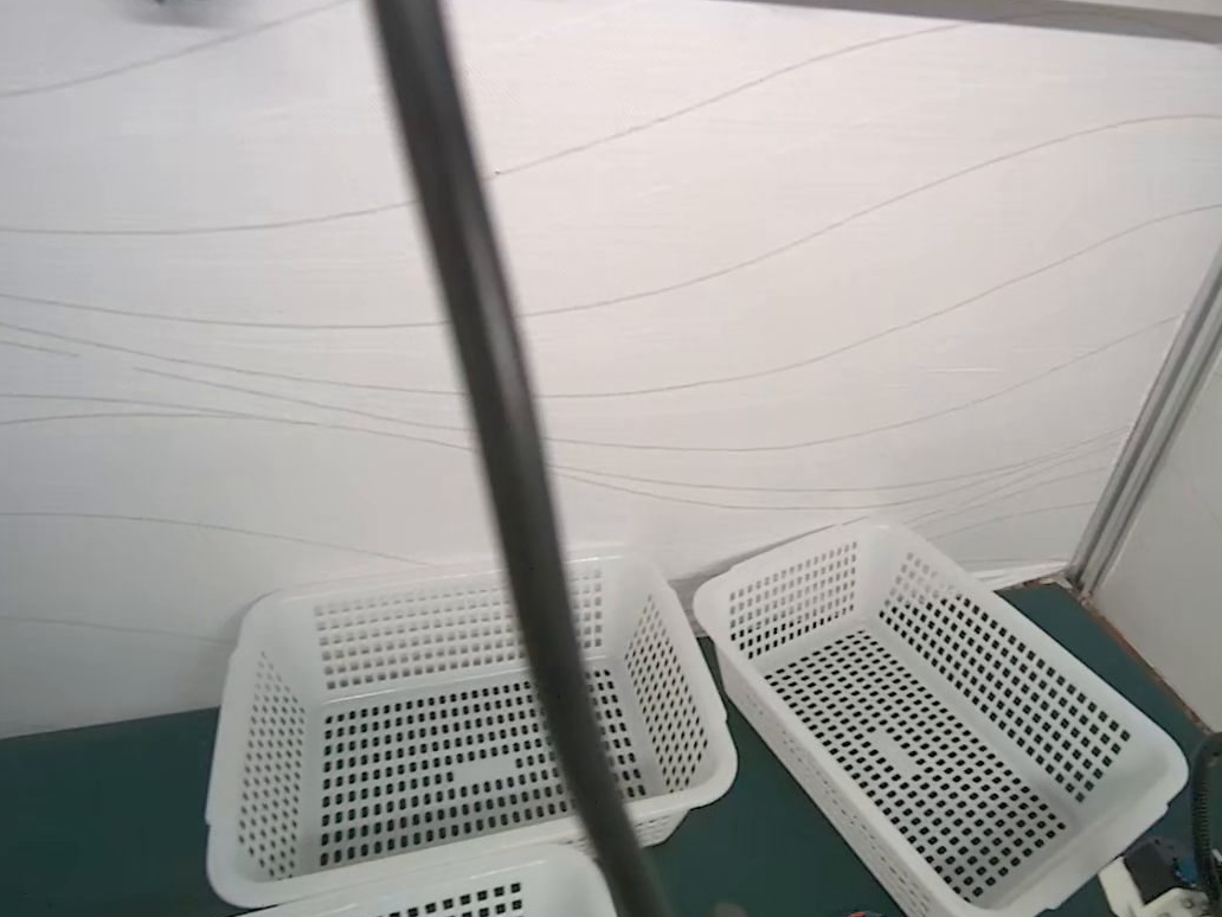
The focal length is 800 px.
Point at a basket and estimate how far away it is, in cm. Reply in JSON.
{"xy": [986, 771], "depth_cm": 71.4}
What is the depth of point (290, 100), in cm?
47.2
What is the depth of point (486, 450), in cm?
5.4
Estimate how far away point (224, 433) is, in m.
0.58
